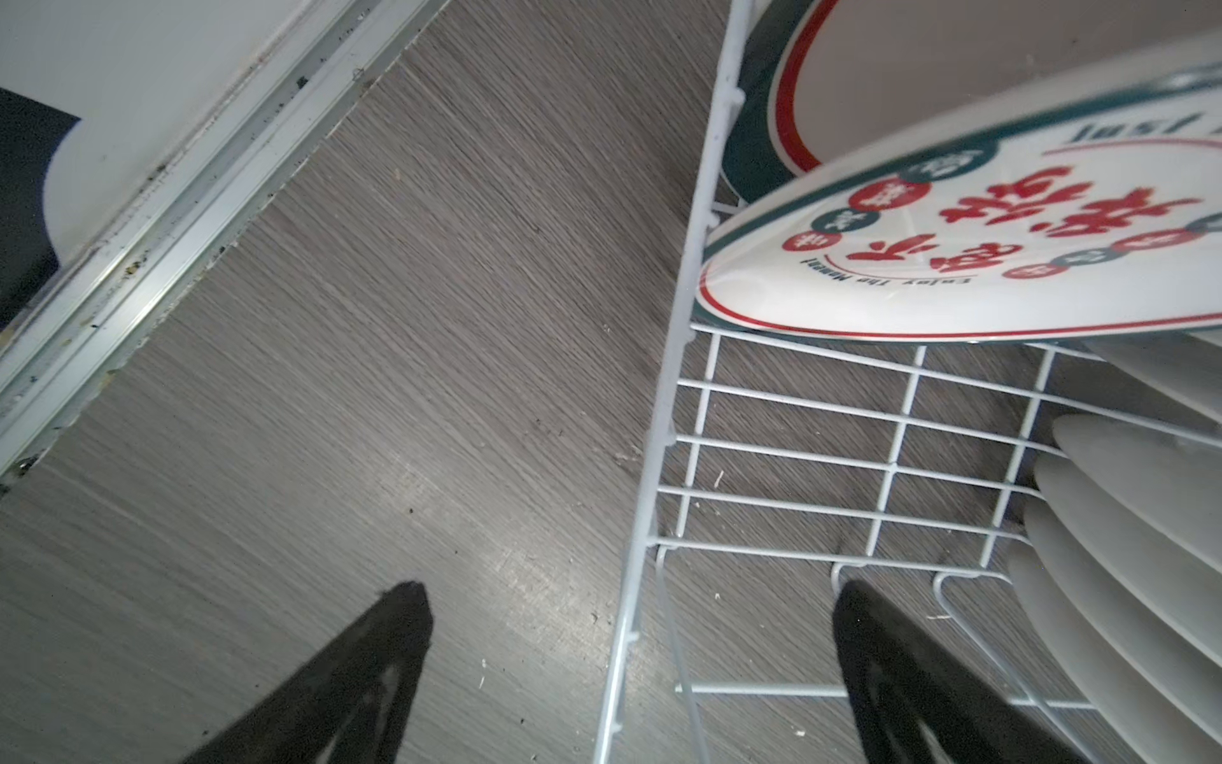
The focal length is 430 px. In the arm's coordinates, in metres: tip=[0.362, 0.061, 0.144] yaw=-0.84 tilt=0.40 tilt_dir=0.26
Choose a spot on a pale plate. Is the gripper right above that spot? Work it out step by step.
Pale plate: pixel (1114, 168)
Where the gripper would land: (575, 442)
Offset right in the picture: about 0.085 m
Offset up in the picture: about 0.085 m
Picture right, in the arm's axes = (cos(yaw), sin(yaw)) = (cos(-0.84), sin(-0.84)) = (0.667, -0.745)
Picture up, in the arm's axes = (-sin(yaw), cos(yaw)) = (0.745, 0.667)
Move = offset right * picture right + offset up * picture up = 0.085 * (0.667, -0.745) + 0.085 * (0.745, 0.667) = (0.120, -0.007) m
Goal = tip + move = (0.362, 0.061) + (0.120, -0.007) = (0.482, 0.054) m
Length of the move = sqrt(0.120^2 + (-0.007)^2) = 0.120 m
Lined up (within 0.02 m)? 0.120 >= 0.02, so no
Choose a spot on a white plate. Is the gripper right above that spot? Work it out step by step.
White plate: pixel (1092, 675)
Where the gripper would land: (575, 442)
Offset right in the picture: about 0.220 m
Offset up in the picture: about -0.089 m
Picture right, in the arm's axes = (cos(yaw), sin(yaw)) = (cos(-0.84), sin(-0.84)) = (0.667, -0.745)
Picture up, in the arm's axes = (-sin(yaw), cos(yaw)) = (0.745, 0.667)
Move = offset right * picture right + offset up * picture up = 0.220 * (0.667, -0.745) + (-0.089) * (0.745, 0.667) = (0.080, -0.223) m
Goal = tip + move = (0.362, 0.061) + (0.080, -0.223) = (0.442, -0.162) m
Length of the move = sqrt(0.080^2 + (-0.223)^2) = 0.237 m
Lined up (within 0.02 m)? 0.237 >= 0.02, so no
